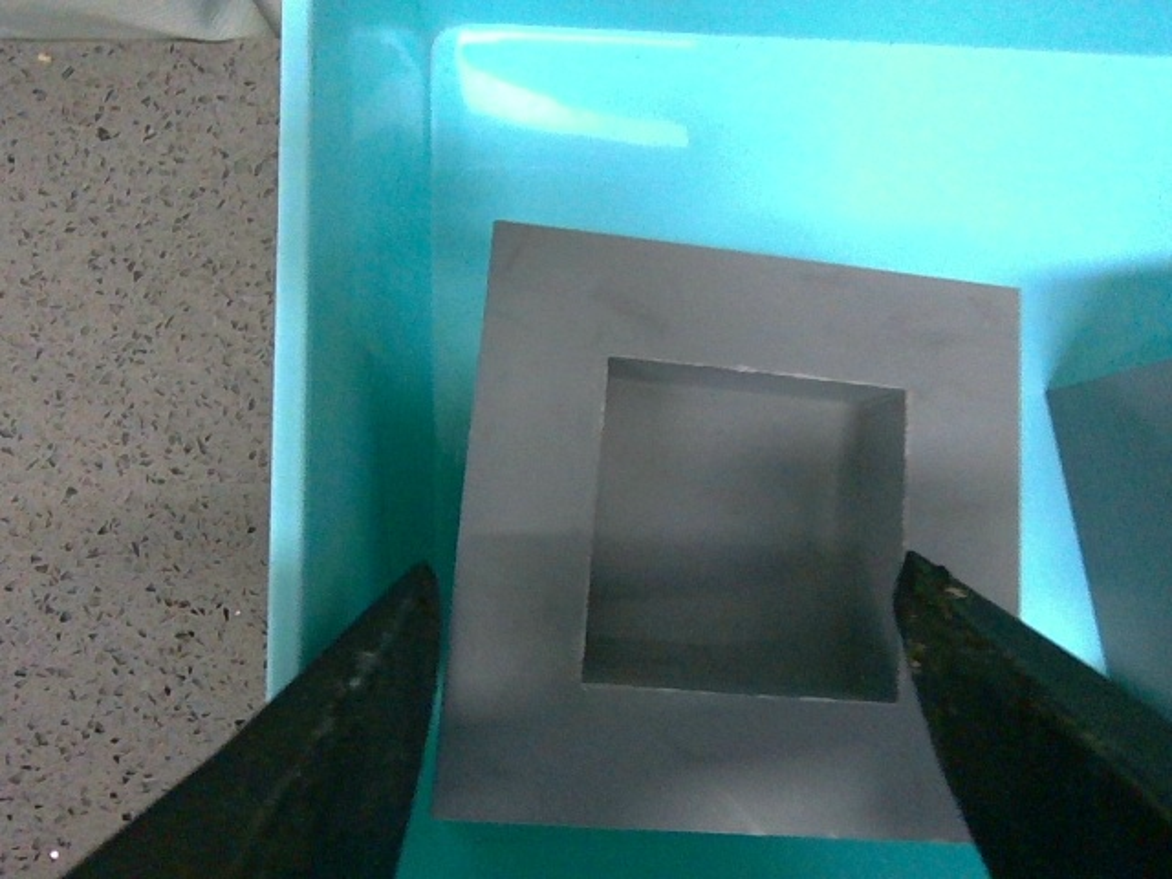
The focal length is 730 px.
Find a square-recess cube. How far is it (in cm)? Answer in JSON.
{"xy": [718, 440], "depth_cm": 12.1}
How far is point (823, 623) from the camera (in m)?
0.118
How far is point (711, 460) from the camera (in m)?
0.121
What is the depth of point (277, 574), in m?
0.086
